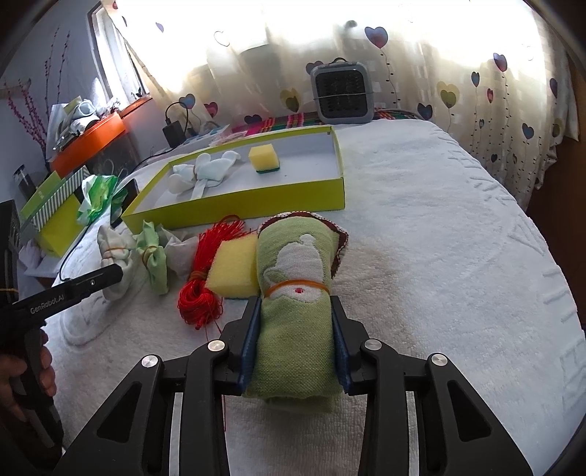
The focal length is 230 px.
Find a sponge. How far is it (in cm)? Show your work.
Location: (263, 157)
Endpoints: (250, 161), (277, 156)
Size in pixels = sqrt((277 - 250)^2 + (161 - 156)^2) = 27 px
True size ≈ 3.3 cm
Depth = focal length * true size / size in pixels = 230 * 3.3 / 27 = 28.1 cm
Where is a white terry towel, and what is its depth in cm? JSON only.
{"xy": [421, 234], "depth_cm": 16.3}
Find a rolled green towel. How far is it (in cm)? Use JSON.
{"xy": [296, 300], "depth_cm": 9.9}
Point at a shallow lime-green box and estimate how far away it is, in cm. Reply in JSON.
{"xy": [234, 207], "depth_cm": 20.9}
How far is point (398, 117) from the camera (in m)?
0.41
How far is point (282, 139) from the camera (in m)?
0.30
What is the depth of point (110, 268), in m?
0.16
